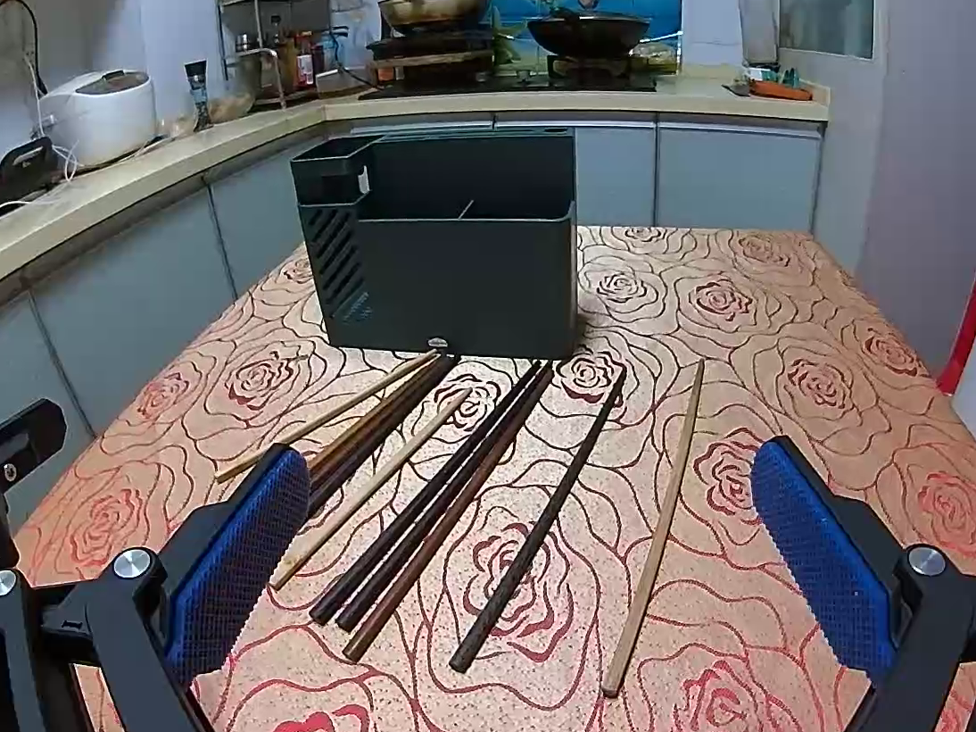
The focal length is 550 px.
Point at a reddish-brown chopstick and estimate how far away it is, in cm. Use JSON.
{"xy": [359, 642], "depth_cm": 20.7}
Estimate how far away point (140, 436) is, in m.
0.333
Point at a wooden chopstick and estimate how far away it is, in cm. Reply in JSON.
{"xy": [686, 436], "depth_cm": 33.1}
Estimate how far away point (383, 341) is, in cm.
44.0
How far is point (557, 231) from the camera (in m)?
0.373
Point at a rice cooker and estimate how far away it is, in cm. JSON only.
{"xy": [96, 119], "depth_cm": 84.7}
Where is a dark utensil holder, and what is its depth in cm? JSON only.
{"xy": [438, 239], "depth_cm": 38.7}
